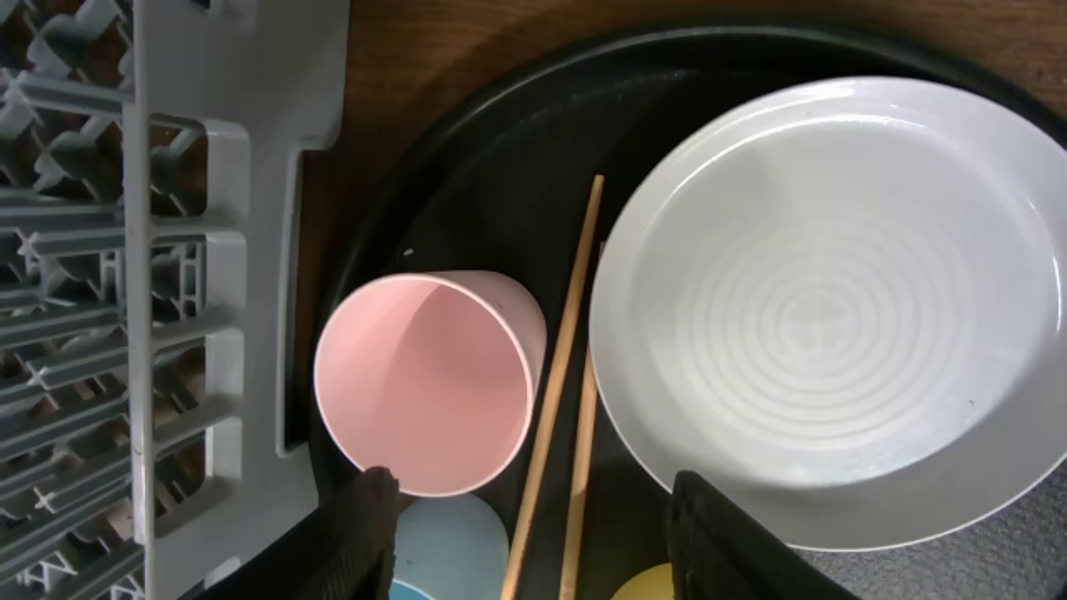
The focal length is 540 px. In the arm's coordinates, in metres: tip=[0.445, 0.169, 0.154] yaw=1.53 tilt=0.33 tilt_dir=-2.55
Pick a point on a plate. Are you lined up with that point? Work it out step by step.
Plate: pixel (834, 309)
Spot straight below the gripper: (597, 328)
Error right in the image ~ 0.097 m
Error up in the image ~ 0.011 m
Image right, in the arm's axes = (cos(yaw), sin(yaw)) = (cos(1.53), sin(1.53)) = (0.041, 0.999)
Image up, in the arm's axes = (-sin(yaw), cos(yaw)) = (-0.999, 0.041)
Move = error right * image right + error up * image up = 0.097 * (0.041, 0.999) + 0.011 * (-0.999, 0.041) = (-0.007, 0.097) m
New position = tip + move = (0.445, 0.169) + (-0.007, 0.097) = (0.438, 0.266) m
Length of the move = sqrt((-0.007)**2 + 0.097**2) = 0.097 m
Lined up (within 0.02 m)? 0.097 >= 0.02, so no
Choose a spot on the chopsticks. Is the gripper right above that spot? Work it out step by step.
Chopsticks: pixel (549, 414)
Spot straight below the gripper: (597, 328)
Error right in the image ~ -0.022 m
Error up in the image ~ -0.045 m
Image right, in the arm's axes = (cos(yaw), sin(yaw)) = (cos(1.53), sin(1.53)) = (0.041, 0.999)
Image up, in the arm's axes = (-sin(yaw), cos(yaw)) = (-0.999, 0.041)
Move = error right * image right + error up * image up = -0.022 * (0.041, 0.999) + (-0.045) * (-0.999, 0.041) = (0.044, -0.024) m
New position = tip + move = (0.445, 0.169) + (0.044, -0.024) = (0.489, 0.145) m
Length of the move = sqrt(0.044**2 + (-0.024)**2) = 0.050 m
Lined up (within 0.02 m)? 0.050 >= 0.02, so no
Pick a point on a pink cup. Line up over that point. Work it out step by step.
Pink cup: pixel (430, 384)
Spot straight below the gripper: (597, 328)
Error right in the image ~ -0.070 m
Error up in the image ~ -0.025 m
Image right, in the arm's axes = (cos(yaw), sin(yaw)) = (cos(1.53), sin(1.53)) = (0.041, 0.999)
Image up, in the arm's axes = (-sin(yaw), cos(yaw)) = (-0.999, 0.041)
Move = error right * image right + error up * image up = -0.070 * (0.041, 0.999) + (-0.025) * (-0.999, 0.041) = (0.022, -0.071) m
New position = tip + move = (0.445, 0.169) + (0.022, -0.071) = (0.467, 0.098) m
Length of the move = sqrt(0.022**2 + (-0.071)**2) = 0.074 m
Lined up already (within 0.02 m)? 0.074 >= 0.02, so no
